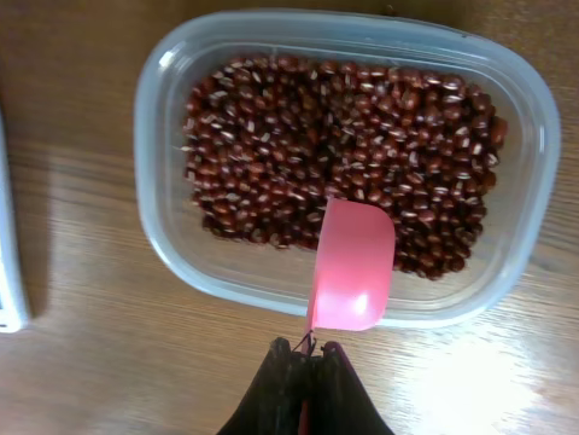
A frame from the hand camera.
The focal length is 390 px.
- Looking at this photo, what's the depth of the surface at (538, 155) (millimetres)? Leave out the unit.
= 134
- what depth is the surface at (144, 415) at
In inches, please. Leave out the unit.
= 12.4
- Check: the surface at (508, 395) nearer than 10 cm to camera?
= no
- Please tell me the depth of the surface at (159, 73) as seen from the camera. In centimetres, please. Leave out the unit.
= 15.1
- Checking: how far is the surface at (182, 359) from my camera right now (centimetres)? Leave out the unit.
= 28.9
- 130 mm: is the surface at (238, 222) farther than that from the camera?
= yes
